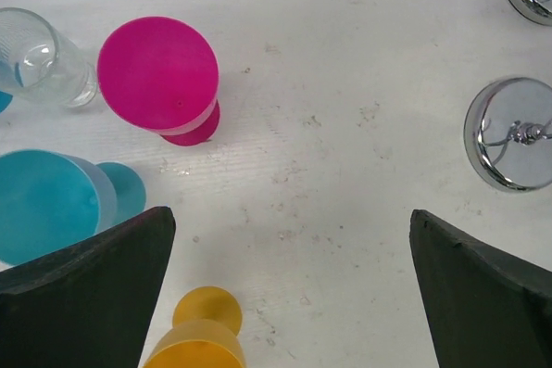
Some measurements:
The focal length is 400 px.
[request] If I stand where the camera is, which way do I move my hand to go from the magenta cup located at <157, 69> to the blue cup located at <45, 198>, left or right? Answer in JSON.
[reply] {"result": "left"}
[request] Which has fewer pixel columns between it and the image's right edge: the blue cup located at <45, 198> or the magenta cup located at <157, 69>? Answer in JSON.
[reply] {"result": "the magenta cup"}
